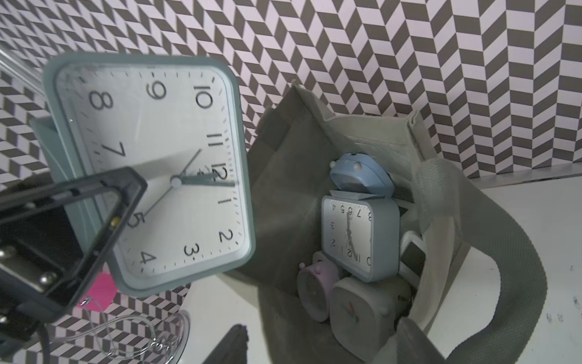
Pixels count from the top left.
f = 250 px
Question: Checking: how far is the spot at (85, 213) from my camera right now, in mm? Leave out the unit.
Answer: 147

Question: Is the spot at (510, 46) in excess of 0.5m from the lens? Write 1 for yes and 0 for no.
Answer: 0

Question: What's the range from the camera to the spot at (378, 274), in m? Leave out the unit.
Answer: 0.304

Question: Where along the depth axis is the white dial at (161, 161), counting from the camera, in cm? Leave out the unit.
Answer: 17.7

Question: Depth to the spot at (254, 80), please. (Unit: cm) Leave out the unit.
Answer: 43.7

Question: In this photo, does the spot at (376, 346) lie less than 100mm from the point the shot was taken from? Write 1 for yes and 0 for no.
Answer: 0

